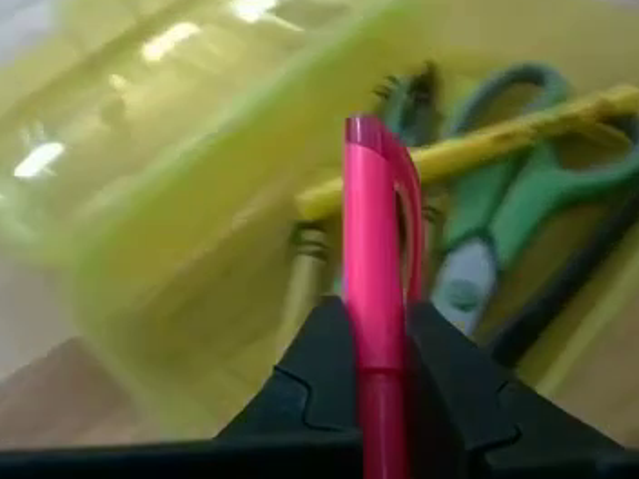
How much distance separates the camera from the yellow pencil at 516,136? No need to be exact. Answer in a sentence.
As far as I can tell, the yellow pencil at 516,136 is 22 centimetres from the camera.
